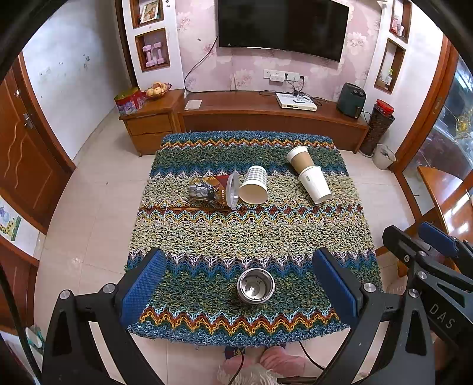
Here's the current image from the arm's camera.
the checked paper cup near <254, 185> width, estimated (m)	0.066
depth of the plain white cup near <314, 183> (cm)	43.4
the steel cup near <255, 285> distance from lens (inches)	13.6
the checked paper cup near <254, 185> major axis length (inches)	3.8
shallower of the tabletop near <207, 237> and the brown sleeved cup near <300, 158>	tabletop
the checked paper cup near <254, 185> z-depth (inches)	16.1
